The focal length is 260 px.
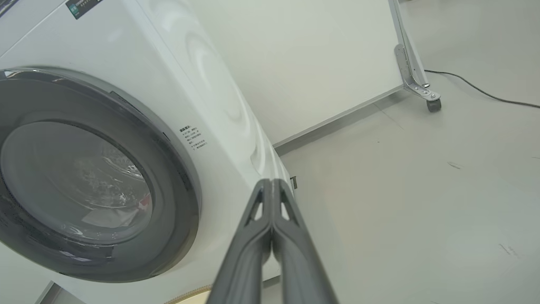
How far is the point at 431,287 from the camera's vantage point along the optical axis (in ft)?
1.487

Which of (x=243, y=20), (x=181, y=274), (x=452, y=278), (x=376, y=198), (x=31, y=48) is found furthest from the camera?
(x=243, y=20)

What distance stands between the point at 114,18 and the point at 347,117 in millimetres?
985

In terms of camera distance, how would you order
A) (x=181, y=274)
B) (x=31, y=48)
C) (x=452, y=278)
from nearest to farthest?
(x=31, y=48) < (x=452, y=278) < (x=181, y=274)

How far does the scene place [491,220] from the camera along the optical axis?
1.671 ft

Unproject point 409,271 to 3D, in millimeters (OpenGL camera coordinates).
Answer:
(280, -239, -497)

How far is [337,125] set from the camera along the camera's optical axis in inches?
45.95

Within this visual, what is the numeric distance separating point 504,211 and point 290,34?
2.530 feet

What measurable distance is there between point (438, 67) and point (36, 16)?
1.337 metres

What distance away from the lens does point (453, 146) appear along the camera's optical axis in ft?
2.405

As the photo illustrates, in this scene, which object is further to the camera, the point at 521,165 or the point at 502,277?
the point at 521,165

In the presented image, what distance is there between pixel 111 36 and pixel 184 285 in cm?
53.4

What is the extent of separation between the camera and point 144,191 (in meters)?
0.508

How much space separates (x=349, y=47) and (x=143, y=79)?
2.524 ft

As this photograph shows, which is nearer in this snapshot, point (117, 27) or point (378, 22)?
point (117, 27)

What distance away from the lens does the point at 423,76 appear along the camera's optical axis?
3.308 feet

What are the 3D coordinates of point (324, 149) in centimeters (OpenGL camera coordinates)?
(21.7, 0.9, -105.2)

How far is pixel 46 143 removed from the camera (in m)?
0.438

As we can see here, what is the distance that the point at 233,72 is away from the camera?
0.958m

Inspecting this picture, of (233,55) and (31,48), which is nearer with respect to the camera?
(31,48)

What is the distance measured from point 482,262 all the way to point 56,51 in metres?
0.781

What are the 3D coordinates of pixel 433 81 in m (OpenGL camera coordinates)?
(0.655, 0.281, -1.081)

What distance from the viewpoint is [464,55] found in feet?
3.747
